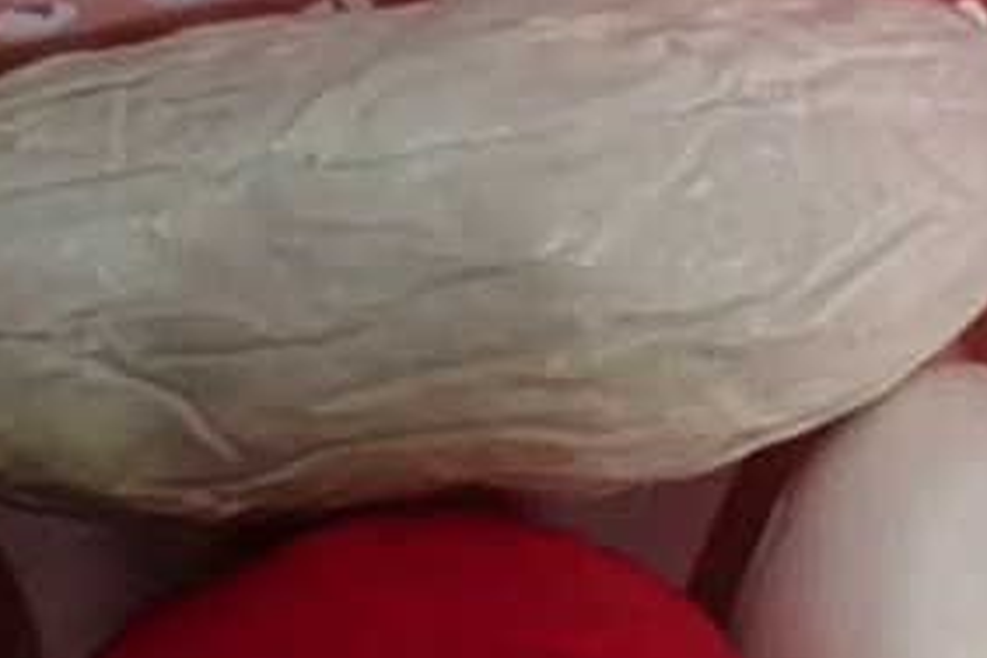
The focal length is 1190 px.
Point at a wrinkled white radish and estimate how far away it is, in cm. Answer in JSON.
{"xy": [397, 271], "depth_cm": 9.7}
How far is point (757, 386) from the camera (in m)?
0.103
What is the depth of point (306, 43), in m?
0.105
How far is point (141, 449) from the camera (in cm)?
9.8
